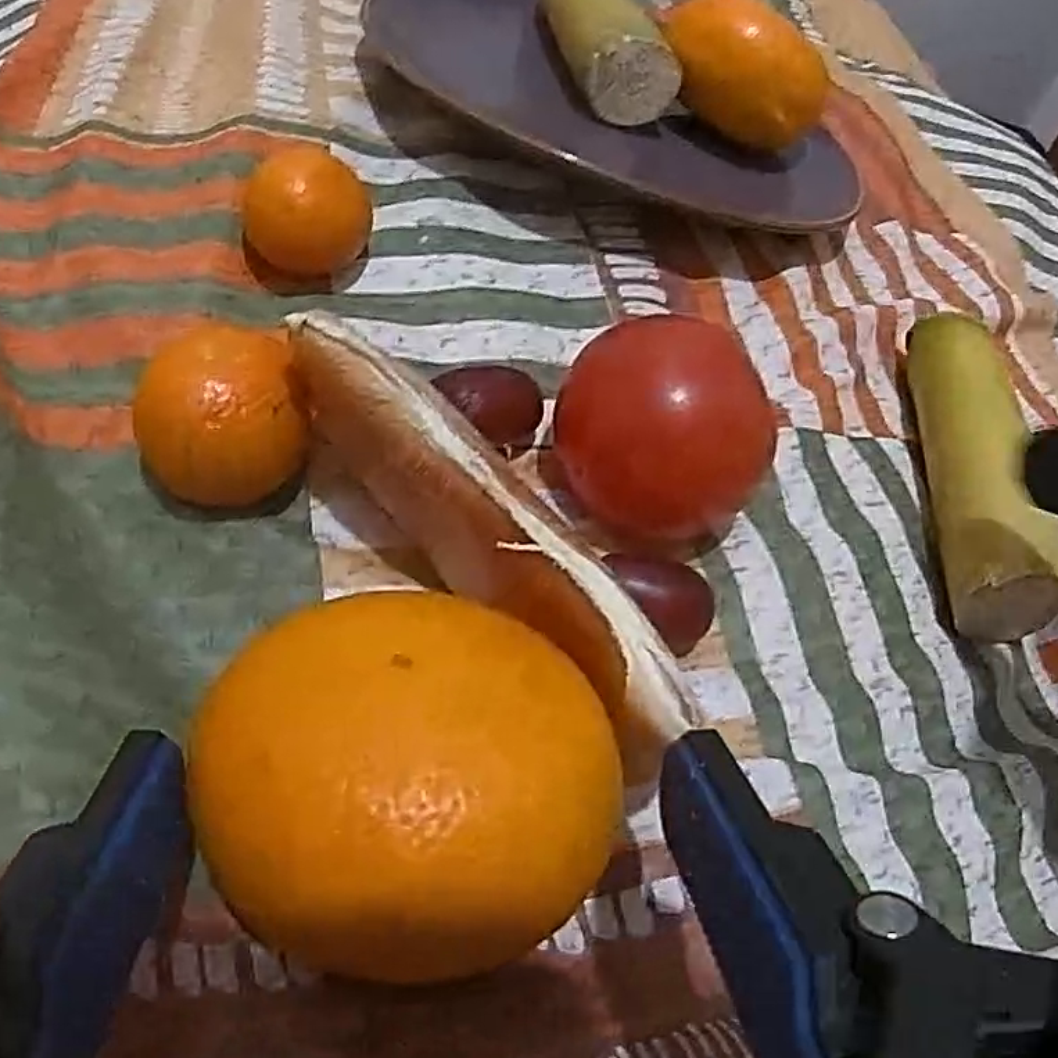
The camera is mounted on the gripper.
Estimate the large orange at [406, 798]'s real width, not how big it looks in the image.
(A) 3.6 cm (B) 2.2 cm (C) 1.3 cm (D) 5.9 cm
(D) 5.9 cm
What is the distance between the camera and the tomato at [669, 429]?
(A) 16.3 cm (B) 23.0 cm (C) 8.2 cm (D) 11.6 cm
(A) 16.3 cm
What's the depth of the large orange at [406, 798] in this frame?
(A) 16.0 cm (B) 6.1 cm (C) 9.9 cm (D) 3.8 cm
(C) 9.9 cm
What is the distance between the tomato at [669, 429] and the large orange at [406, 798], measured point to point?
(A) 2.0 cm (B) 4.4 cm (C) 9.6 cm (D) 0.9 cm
(C) 9.6 cm
